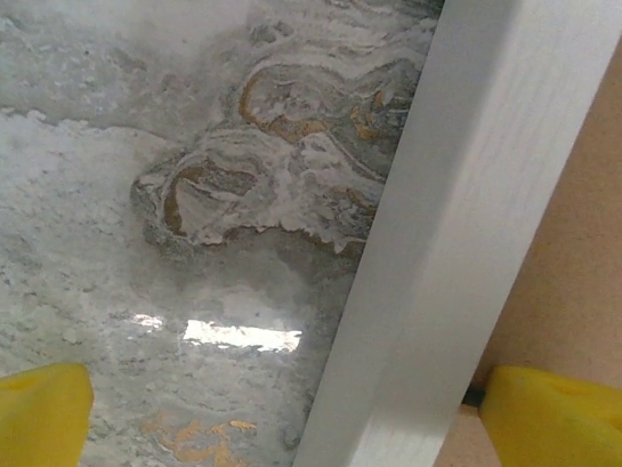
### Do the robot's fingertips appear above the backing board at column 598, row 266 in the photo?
no

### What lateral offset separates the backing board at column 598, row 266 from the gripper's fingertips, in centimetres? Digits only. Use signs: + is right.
7.0

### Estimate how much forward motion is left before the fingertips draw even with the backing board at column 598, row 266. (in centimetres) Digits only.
1.9

